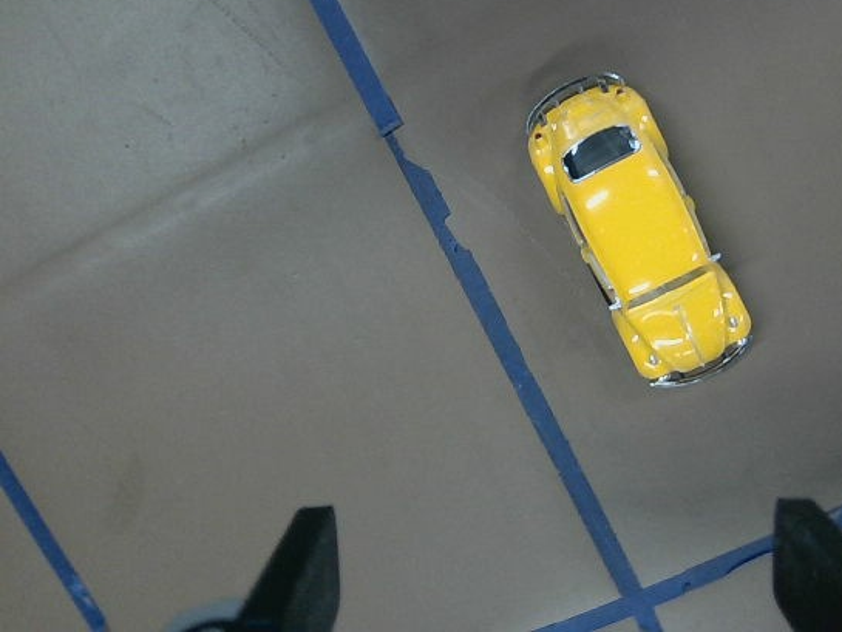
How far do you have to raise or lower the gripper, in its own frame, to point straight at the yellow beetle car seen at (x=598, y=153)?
8.5cm up.
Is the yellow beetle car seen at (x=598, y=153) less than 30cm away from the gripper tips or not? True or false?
True.
